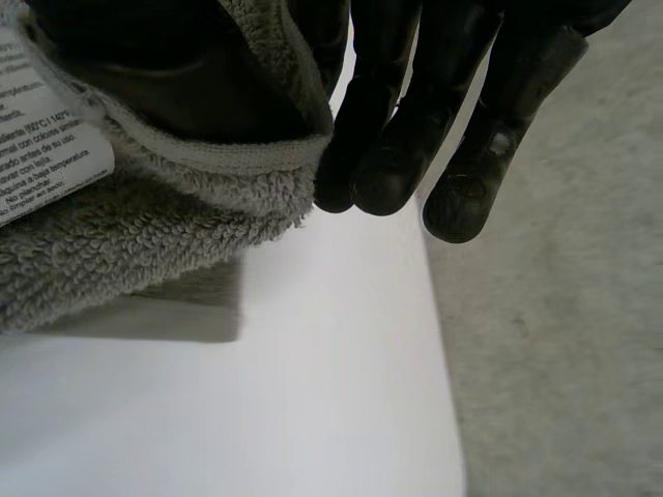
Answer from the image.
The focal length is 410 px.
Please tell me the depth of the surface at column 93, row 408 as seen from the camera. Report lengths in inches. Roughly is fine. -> I'd say 7in.
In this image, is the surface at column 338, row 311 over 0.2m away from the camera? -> Yes.
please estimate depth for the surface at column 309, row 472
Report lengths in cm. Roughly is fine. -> 28cm.
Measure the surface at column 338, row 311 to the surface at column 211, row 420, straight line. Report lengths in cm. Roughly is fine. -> Roughly 15cm.
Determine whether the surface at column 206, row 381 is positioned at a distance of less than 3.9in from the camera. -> No.
